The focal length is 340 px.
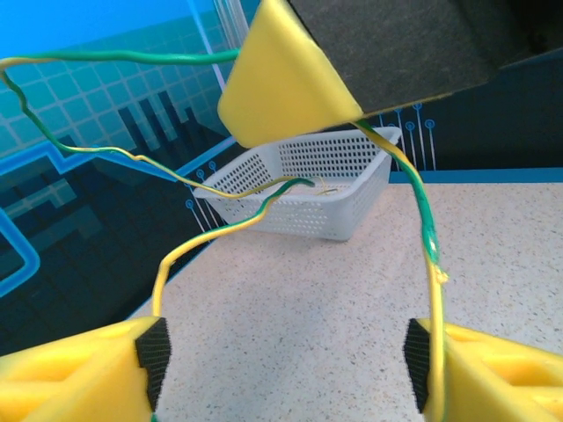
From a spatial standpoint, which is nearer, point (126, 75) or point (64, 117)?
point (64, 117)

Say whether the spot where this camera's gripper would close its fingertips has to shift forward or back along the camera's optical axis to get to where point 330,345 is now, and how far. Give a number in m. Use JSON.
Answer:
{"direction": "forward", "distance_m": 0.299}

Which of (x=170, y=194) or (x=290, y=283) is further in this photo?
(x=170, y=194)

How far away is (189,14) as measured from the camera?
0.663 m

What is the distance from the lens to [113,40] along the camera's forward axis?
554 millimetres

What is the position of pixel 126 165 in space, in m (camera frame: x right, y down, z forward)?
(-0.263, -0.076, 0.578)

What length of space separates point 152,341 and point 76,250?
520mm

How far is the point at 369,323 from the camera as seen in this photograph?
1.313ft

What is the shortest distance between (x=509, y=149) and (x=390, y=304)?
38.5 centimetres

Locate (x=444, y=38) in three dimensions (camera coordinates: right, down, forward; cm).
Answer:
(3.5, -3.7, 7.3)

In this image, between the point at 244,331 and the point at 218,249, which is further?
the point at 218,249

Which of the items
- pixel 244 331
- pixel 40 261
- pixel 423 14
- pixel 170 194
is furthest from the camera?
pixel 170 194

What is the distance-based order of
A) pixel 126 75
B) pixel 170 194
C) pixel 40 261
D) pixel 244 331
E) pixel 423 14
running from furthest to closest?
pixel 170 194 → pixel 126 75 → pixel 40 261 → pixel 244 331 → pixel 423 14

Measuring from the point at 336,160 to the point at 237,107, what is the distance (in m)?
0.648

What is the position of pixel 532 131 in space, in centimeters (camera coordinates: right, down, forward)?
(41.3, -13.0, 55.7)

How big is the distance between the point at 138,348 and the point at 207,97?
0.693 meters

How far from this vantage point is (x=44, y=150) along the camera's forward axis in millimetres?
484

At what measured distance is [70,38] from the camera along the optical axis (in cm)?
50.5

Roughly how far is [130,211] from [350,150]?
43.3 centimetres

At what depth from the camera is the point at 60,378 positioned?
0.072 m

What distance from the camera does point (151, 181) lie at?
617 mm

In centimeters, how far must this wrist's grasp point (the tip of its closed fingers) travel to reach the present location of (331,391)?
29.6

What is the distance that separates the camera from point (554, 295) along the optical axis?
1.170 feet

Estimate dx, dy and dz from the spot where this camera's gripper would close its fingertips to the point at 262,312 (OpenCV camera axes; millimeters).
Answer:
(-27, 107, 381)

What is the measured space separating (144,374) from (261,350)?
0.361m

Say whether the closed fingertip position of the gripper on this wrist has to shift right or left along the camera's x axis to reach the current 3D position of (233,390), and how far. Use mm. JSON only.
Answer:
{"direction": "left", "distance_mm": 55}

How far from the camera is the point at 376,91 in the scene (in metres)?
0.076
